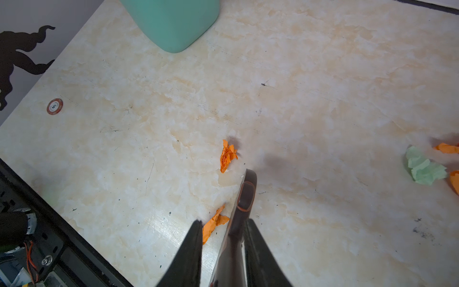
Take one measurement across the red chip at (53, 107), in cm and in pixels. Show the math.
Actual size ~ 4.1 cm
Edge pixels: (49, 113), (60, 99)
Size in pixels = sqrt((60 - 49)**2 + (113 - 99)**2) = 18 px
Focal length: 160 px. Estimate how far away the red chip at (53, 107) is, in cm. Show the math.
Distance = focal length * actual size / size in pixels = 160 * 4.1 / 18 = 36.4 cm
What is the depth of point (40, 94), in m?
0.41
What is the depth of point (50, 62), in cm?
48.0
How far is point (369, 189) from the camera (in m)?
0.26
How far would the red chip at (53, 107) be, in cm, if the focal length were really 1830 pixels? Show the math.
Distance = focal length * actual size / size in pixels = 1830 * 4.1 / 18 = 416.8 cm
